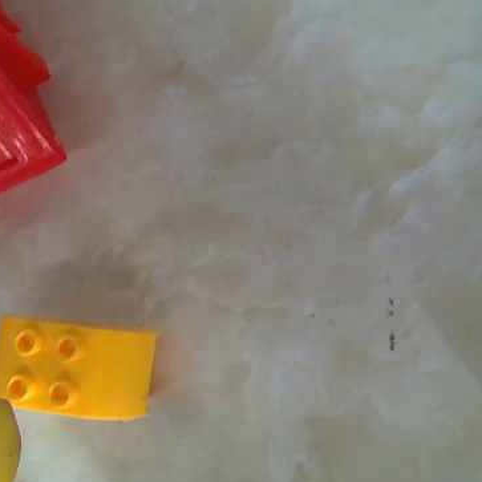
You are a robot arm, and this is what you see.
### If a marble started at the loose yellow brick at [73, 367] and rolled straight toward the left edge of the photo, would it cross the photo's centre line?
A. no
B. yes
A

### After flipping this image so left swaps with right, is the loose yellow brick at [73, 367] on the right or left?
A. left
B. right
B

